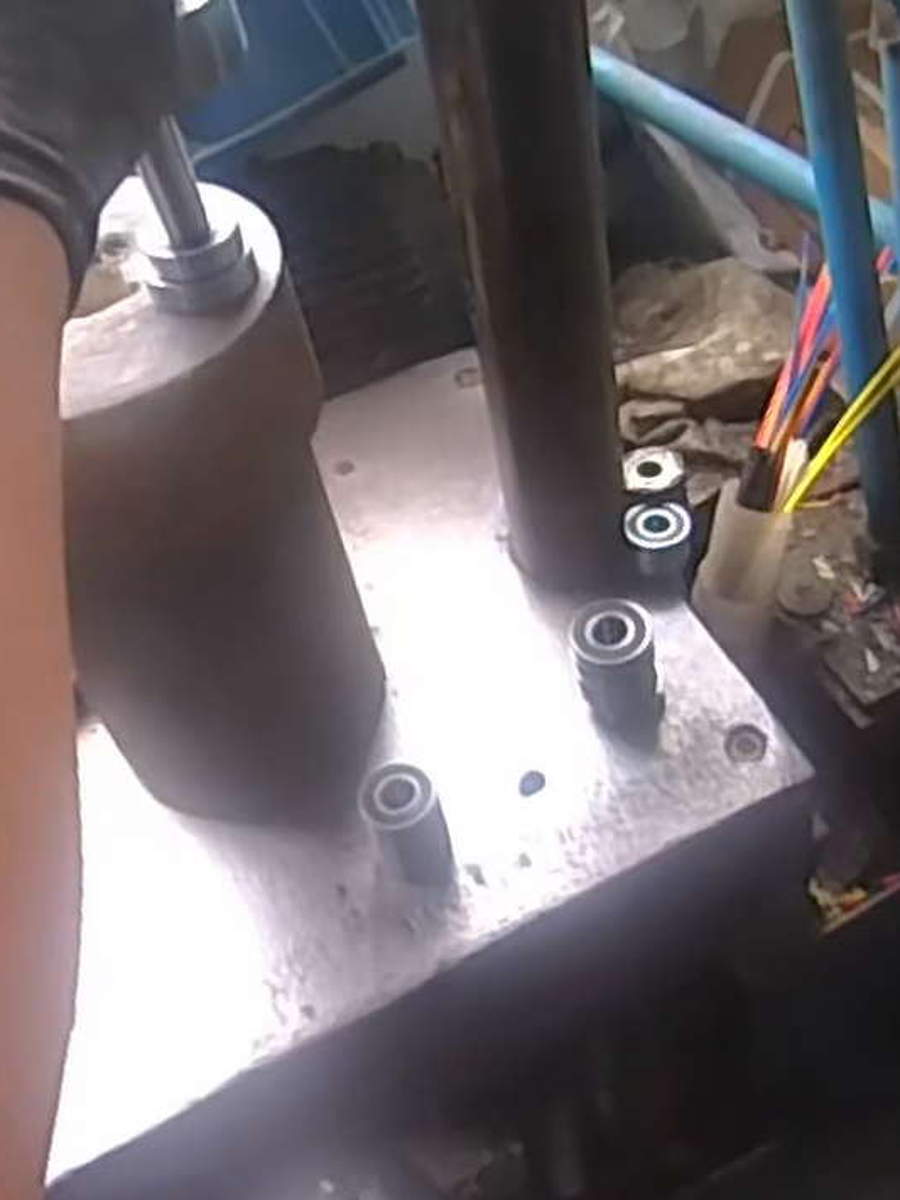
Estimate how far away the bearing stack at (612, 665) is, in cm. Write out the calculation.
Edges: (602, 600), (635, 747)
Physical size: about 7.3 cm
Size in pixels = sqrt((635 - 602)^2 + (747 - 600)^2) = 151 px
Focal length: about 1280 px
Depth = focal length * physical size / size in pixels = 1280 * 7.3 / 151 = 61.9 cm
